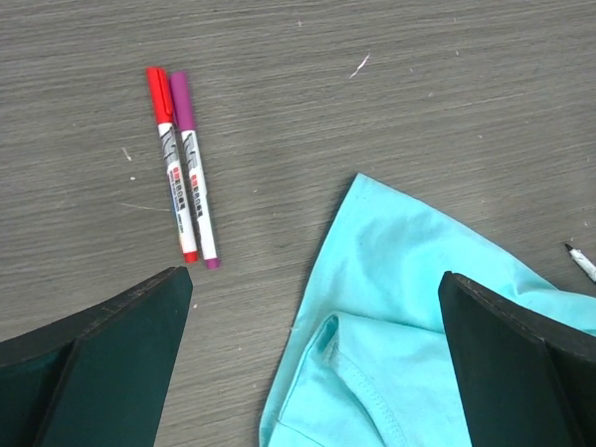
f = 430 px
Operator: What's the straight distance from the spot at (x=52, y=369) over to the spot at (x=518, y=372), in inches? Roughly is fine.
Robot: roughly 4 inches
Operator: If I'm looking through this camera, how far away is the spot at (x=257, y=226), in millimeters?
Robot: Around 322 millimeters.
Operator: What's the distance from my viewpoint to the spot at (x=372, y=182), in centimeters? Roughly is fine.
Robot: Approximately 32 centimeters.
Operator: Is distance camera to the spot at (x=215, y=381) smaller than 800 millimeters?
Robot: Yes.
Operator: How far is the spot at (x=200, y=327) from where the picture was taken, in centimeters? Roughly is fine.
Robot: That's 32 centimeters.
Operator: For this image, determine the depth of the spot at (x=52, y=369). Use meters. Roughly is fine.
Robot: Approximately 0.07 meters.
